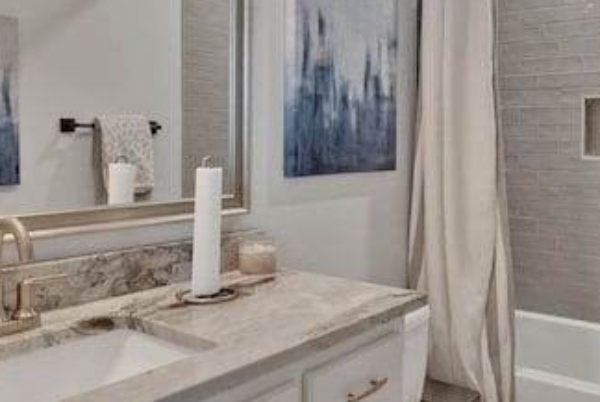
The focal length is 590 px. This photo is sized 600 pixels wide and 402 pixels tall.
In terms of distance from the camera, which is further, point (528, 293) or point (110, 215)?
point (528, 293)

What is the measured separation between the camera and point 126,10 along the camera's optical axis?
54.9 inches

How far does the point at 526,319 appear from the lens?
2.81m

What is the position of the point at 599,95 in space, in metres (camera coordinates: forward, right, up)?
(2.62, 1.41, 0.50)

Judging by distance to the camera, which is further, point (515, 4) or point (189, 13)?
point (515, 4)

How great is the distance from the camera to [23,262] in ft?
3.74

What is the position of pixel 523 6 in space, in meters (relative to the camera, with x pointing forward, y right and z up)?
(2.82, 1.13, 0.98)

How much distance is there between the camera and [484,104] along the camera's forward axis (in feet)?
7.01

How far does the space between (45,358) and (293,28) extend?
108cm

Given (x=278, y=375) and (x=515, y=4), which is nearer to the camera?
(x=278, y=375)

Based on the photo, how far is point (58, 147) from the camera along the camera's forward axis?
1.31 meters

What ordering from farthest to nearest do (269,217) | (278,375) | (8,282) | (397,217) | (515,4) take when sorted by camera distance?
(515,4)
(397,217)
(269,217)
(8,282)
(278,375)

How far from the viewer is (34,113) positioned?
1.28m

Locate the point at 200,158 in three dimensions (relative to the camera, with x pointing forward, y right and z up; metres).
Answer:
(1.58, -0.25, 0.11)

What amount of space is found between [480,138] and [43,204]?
1485 mm

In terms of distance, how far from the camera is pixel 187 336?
111cm

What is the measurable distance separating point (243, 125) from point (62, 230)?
56 centimetres

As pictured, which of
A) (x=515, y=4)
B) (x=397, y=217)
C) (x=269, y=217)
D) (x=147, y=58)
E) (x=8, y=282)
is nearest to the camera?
(x=8, y=282)

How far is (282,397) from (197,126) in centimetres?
79

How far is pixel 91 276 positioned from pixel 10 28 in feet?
1.73

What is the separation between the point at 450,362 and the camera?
2.28 metres

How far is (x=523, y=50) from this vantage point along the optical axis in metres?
2.84

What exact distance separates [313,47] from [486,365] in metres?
1.32
